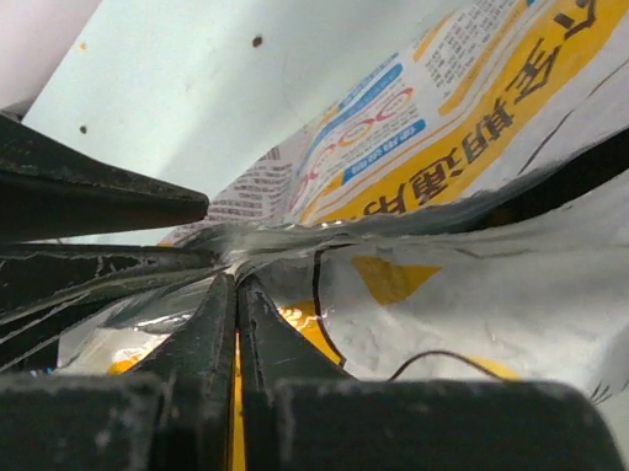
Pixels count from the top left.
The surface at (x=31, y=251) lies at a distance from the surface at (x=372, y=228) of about 82 millimeters.
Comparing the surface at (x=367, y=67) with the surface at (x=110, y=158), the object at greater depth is the surface at (x=110, y=158).
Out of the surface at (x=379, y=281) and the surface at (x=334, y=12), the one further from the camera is the surface at (x=334, y=12).
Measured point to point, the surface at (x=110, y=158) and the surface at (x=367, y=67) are 289 millimeters apart.
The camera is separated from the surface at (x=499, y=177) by 136 millimeters.
